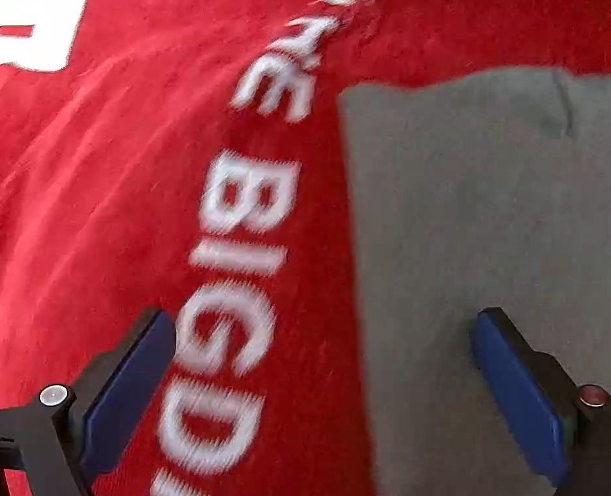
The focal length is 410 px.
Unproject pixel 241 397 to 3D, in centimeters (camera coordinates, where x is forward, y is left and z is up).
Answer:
(11.7, 1.9, -4.6)

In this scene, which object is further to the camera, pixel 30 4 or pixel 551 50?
pixel 30 4

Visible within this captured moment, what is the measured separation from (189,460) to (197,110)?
0.127 meters

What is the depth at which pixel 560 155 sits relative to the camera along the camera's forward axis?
4.68 inches

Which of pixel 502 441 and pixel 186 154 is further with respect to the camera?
pixel 186 154

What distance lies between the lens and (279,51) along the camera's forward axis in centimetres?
14.9

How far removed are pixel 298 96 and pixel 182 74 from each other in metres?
0.057

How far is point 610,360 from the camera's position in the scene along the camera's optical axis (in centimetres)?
9.8

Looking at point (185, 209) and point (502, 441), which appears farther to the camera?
point (185, 209)

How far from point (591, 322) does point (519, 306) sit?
0.089 ft

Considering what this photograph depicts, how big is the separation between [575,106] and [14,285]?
0.854ft

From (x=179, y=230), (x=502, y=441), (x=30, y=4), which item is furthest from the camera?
(x=30, y=4)

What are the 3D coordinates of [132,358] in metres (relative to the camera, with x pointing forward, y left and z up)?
(0.091, 0.042, -0.028)

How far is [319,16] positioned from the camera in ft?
0.502

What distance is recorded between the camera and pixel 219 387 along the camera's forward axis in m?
0.119

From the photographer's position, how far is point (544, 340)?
103mm

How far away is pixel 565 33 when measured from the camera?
5.04 inches

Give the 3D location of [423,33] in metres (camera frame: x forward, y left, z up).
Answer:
(0.144, -0.049, 0.088)

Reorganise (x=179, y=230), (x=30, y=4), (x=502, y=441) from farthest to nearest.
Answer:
(x=30, y=4), (x=179, y=230), (x=502, y=441)

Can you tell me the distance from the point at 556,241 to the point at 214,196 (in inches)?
4.52

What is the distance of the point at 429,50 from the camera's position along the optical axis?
143mm

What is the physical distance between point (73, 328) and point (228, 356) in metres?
0.064

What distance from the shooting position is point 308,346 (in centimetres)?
12.0
